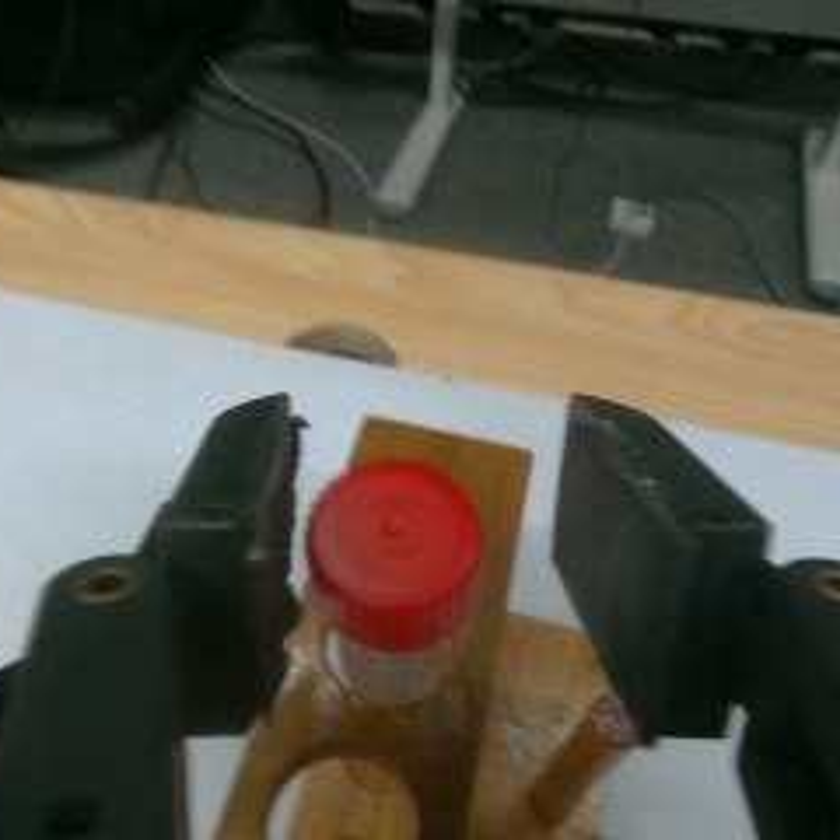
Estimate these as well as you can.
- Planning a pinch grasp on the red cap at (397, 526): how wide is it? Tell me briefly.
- I'd put it at 1.9 centimeters.
